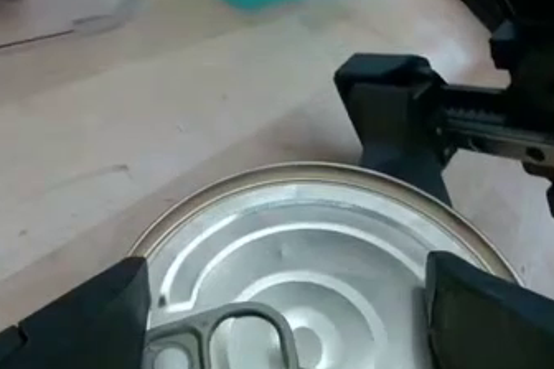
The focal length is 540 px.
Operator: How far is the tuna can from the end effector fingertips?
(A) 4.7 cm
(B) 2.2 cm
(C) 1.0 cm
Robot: C
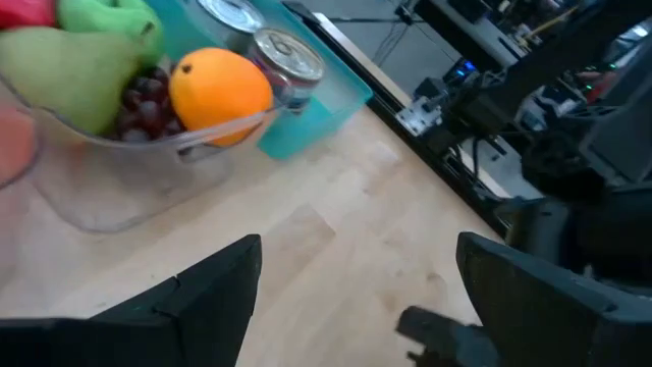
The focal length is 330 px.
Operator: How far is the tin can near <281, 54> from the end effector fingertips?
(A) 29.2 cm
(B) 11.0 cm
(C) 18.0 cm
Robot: A
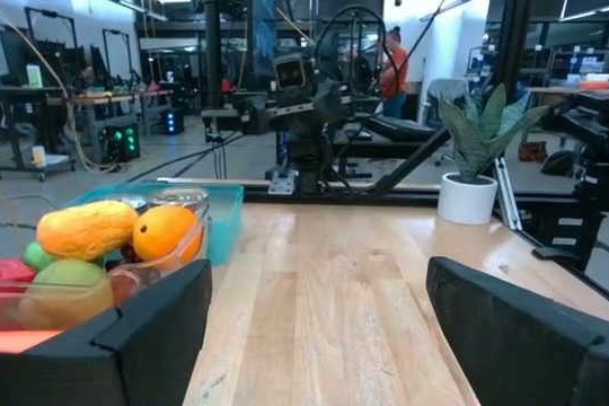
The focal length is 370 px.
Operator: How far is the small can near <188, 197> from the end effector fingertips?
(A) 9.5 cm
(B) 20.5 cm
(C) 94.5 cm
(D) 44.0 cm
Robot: D
